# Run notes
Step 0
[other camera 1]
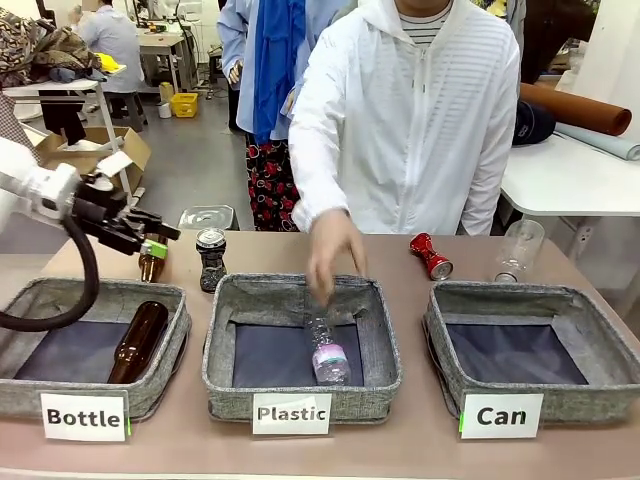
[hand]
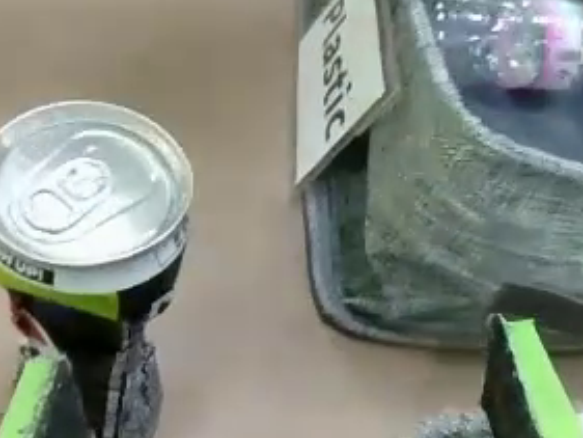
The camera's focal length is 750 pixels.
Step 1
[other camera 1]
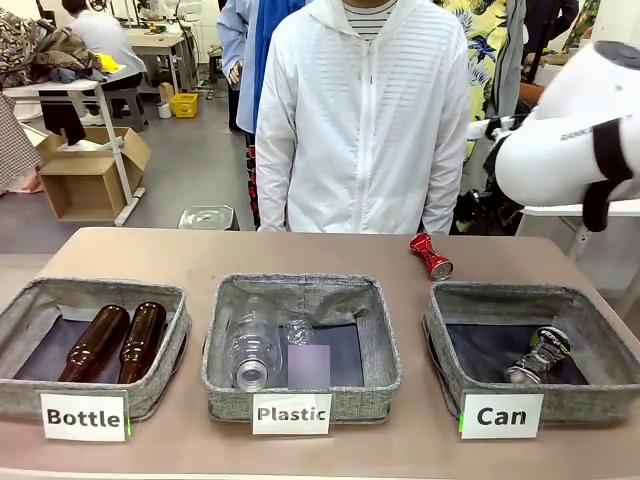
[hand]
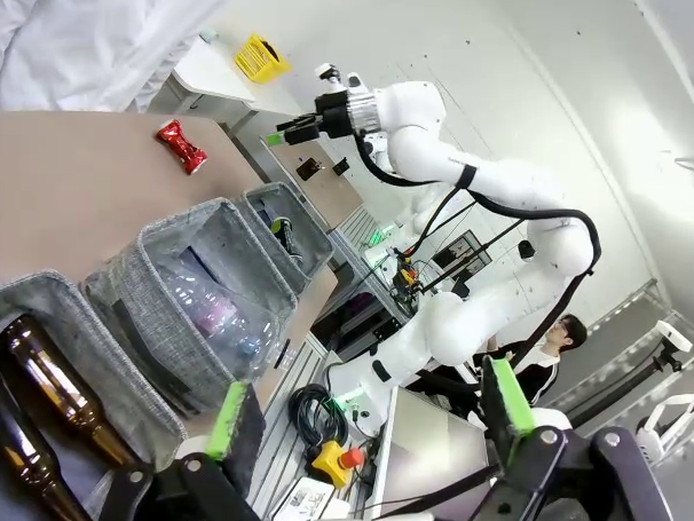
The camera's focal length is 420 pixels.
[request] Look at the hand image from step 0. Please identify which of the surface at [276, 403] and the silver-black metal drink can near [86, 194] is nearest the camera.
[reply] The silver-black metal drink can near [86, 194]
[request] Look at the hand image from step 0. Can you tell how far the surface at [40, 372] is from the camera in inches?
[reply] 5.0 inches
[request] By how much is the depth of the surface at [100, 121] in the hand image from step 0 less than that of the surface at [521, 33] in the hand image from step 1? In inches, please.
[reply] 97.4 inches
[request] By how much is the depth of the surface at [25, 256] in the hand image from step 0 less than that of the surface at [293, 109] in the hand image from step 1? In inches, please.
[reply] 96.2 inches
